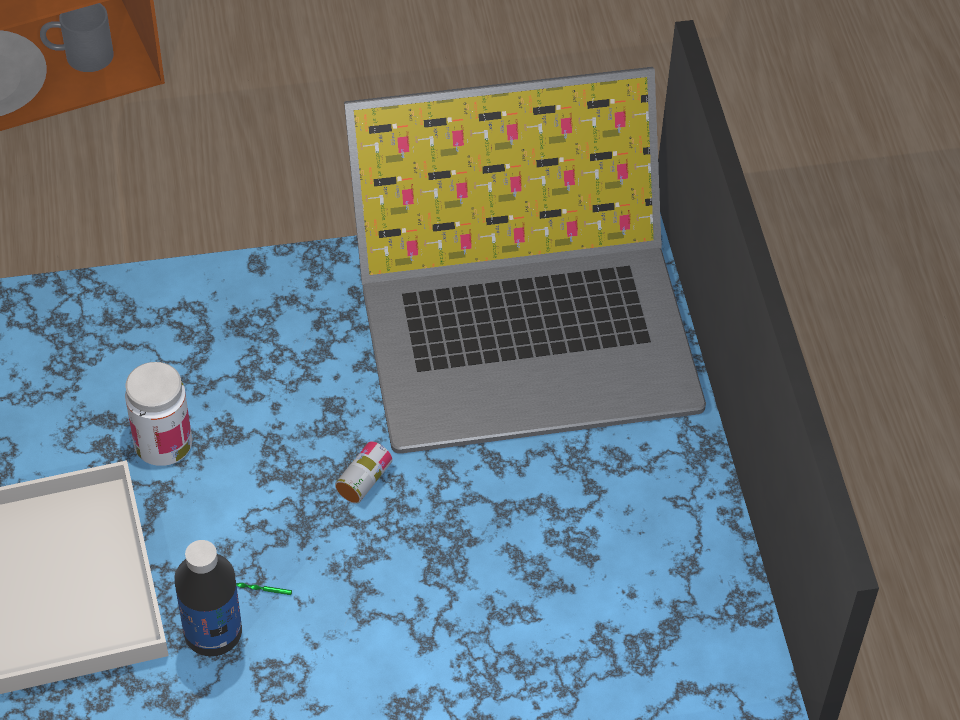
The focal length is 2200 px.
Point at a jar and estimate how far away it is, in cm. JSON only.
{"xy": [158, 413], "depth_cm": 227.8}
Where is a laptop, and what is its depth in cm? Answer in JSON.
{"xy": [517, 260], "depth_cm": 251.2}
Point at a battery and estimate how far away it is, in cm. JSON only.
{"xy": [363, 472], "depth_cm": 231.5}
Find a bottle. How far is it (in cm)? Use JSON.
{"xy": [208, 600], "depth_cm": 213.3}
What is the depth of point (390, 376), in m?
2.42
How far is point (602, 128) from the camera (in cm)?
246.6
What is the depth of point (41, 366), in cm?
243.0
